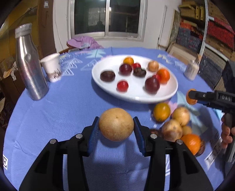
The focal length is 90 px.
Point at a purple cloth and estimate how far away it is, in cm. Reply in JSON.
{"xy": [83, 42], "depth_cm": 87.2}
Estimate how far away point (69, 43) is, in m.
0.835
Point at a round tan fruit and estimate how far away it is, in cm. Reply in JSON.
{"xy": [116, 127], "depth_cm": 9.7}
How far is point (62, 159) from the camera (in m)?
0.057
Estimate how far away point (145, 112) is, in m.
0.188
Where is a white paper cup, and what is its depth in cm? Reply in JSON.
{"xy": [52, 67], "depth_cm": 22.1}
